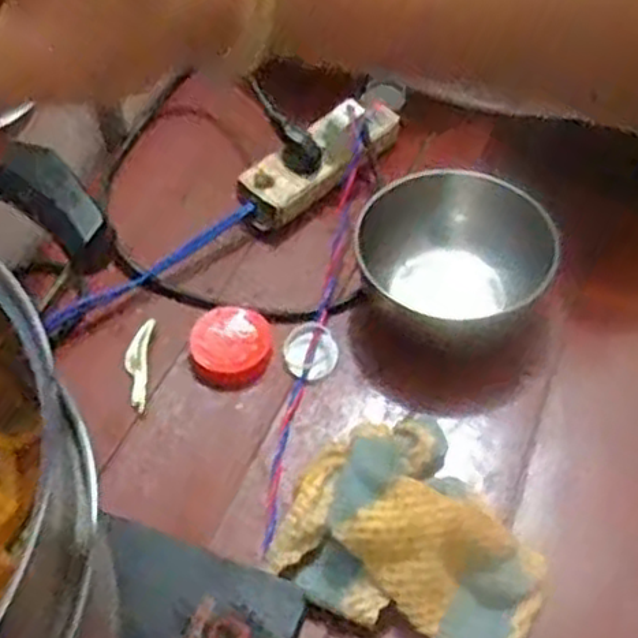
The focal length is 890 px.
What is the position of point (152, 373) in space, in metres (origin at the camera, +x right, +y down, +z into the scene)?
(-0.131, 0.043, 0.720)

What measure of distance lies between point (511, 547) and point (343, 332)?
0.23m

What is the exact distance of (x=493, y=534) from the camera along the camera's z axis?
57.6 cm

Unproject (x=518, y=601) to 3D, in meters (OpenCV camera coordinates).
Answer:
(0.125, 0.177, 0.561)

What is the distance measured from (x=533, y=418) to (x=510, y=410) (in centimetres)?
1.9

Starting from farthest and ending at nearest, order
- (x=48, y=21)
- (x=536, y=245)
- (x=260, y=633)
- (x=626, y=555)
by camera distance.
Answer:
(x=536, y=245) > (x=626, y=555) > (x=260, y=633) > (x=48, y=21)

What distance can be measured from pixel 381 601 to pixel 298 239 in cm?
33.0

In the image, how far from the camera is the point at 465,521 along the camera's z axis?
0.57m

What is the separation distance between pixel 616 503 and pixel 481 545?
6.31 inches

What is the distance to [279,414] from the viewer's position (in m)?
0.69

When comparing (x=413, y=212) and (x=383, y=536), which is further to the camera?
(x=413, y=212)

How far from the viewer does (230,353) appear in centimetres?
70.4

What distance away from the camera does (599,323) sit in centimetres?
70.9

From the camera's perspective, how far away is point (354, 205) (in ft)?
2.58

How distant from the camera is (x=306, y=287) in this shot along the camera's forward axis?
2.473 ft

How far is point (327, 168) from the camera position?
0.81m

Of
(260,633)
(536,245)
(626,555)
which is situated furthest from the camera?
(536,245)

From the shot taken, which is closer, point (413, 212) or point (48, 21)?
point (48, 21)

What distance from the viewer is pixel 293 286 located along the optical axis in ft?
2.47

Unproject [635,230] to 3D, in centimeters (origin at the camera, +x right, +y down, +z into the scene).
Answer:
(25.0, -7.0, 68.9)

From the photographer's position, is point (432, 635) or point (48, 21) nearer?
point (48, 21)

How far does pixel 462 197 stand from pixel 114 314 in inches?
11.80

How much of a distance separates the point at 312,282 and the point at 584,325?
22.7cm
